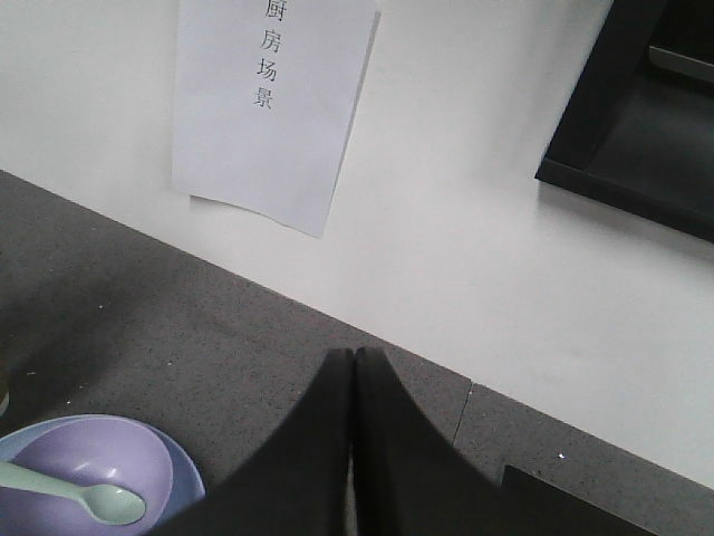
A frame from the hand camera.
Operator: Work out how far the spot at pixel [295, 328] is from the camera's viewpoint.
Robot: around 709 mm
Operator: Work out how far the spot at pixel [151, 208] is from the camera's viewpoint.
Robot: around 778 mm
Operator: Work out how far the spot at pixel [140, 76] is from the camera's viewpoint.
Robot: around 684 mm
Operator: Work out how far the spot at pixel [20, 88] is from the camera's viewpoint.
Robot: around 766 mm
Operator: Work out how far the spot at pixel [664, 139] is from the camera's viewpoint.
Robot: around 454 mm
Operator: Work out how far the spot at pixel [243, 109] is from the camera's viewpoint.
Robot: around 635 mm
